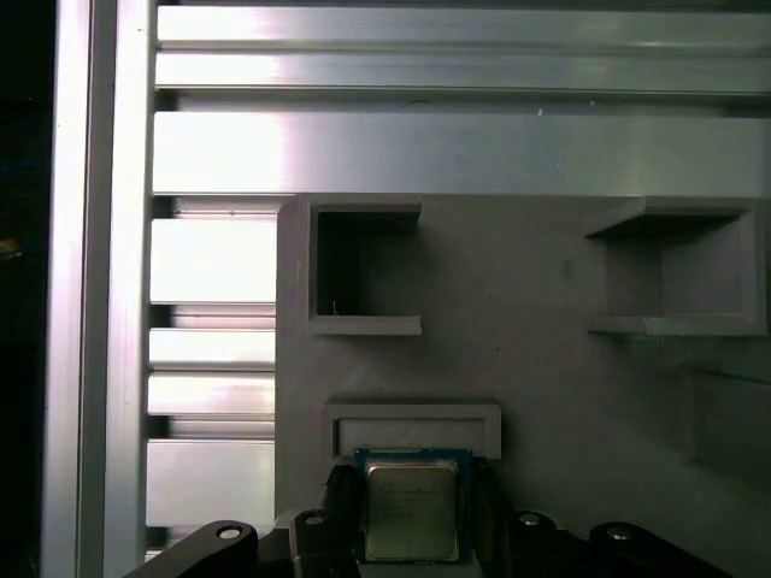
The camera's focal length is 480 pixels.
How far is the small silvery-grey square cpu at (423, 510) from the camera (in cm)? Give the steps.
Physical size ≈ 2.8 cm
Endpoints: (366, 510), (455, 510)
Apparent size = 455 - 366 = 89 px
Distance = focal length · physical size / apparent size = 480 · 2.8 / 89 = 15.1 cm
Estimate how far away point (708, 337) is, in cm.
16.7
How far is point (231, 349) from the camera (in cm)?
17.3
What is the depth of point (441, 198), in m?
0.169
